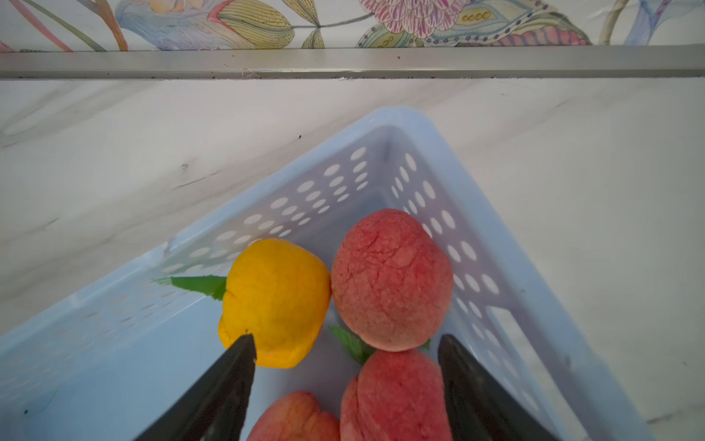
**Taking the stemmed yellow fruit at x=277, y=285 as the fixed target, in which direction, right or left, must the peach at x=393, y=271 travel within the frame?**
left

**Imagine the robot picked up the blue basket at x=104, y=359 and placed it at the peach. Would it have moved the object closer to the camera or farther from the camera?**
closer

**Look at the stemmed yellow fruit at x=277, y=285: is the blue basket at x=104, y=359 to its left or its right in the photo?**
left

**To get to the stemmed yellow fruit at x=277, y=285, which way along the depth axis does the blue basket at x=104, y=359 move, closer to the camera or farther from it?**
closer

